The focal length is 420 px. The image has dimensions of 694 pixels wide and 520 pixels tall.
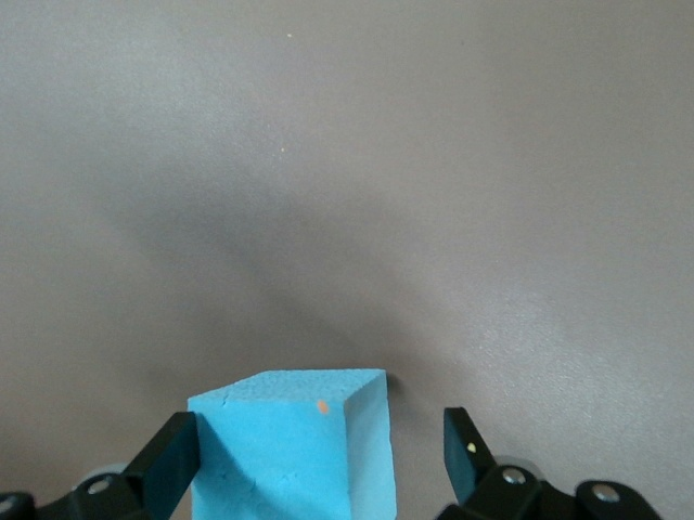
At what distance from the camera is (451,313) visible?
190 mm

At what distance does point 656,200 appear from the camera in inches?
7.17

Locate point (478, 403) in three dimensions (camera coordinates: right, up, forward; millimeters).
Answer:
(58, -63, 187)

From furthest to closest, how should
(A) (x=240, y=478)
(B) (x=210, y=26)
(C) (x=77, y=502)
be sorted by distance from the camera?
(B) (x=210, y=26) > (A) (x=240, y=478) > (C) (x=77, y=502)

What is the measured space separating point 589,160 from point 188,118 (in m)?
0.191

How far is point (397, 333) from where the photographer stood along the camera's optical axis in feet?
0.631

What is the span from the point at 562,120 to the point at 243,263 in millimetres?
161

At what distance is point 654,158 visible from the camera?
0.183 metres

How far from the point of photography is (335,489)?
130 millimetres

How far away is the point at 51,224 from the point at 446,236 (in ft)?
0.655

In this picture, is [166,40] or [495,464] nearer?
[495,464]

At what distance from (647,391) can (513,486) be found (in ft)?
0.392

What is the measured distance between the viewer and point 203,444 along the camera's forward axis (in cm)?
14.3

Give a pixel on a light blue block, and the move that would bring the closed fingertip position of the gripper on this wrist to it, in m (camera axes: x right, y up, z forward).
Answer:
[288,444], offset (-0.009, 0.001, -0.029)

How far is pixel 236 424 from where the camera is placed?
14.0 centimetres

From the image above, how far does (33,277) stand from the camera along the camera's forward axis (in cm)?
21.5

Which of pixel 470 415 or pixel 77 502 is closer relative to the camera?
pixel 77 502

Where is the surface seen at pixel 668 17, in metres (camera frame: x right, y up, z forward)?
(0.141, 0.108, 0.185)
